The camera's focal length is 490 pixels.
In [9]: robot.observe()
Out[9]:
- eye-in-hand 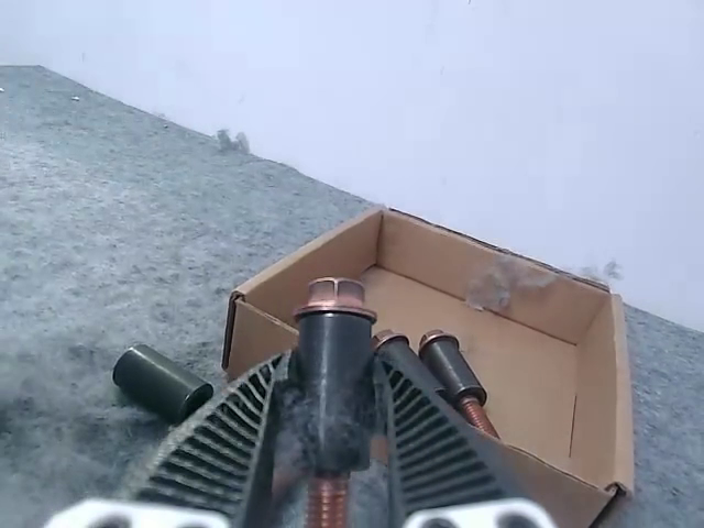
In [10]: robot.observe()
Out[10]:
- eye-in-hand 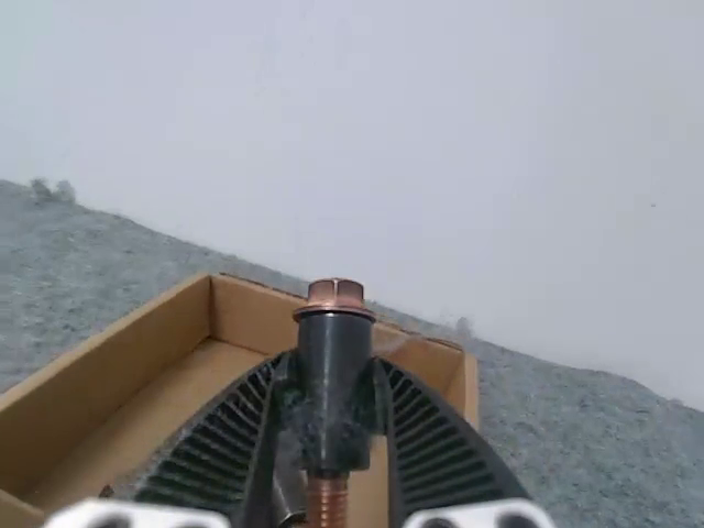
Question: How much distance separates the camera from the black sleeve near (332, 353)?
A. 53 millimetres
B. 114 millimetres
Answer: B.

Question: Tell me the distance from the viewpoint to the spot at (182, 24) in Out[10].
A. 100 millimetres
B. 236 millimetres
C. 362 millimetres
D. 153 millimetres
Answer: C.

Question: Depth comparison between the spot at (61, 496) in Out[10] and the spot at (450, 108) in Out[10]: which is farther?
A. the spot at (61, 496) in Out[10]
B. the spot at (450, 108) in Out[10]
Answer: B.

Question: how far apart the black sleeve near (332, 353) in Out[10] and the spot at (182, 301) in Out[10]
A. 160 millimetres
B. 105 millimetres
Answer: A.

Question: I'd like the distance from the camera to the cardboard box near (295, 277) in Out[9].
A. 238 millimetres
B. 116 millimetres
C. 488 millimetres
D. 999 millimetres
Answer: A.

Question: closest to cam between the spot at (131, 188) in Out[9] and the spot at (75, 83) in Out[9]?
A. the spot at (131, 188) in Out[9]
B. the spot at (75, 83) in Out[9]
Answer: A.

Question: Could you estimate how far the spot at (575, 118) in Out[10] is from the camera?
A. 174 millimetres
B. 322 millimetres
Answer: B.

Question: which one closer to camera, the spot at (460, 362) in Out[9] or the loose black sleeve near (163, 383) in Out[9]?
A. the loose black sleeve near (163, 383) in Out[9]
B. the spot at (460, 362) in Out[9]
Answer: A.

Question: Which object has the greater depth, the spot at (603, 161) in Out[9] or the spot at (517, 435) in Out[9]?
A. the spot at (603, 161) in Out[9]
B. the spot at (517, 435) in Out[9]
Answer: A.

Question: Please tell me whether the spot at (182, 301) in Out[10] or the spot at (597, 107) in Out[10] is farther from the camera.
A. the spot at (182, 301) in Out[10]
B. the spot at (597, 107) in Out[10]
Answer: B.

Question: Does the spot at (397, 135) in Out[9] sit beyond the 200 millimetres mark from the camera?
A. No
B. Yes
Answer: B.

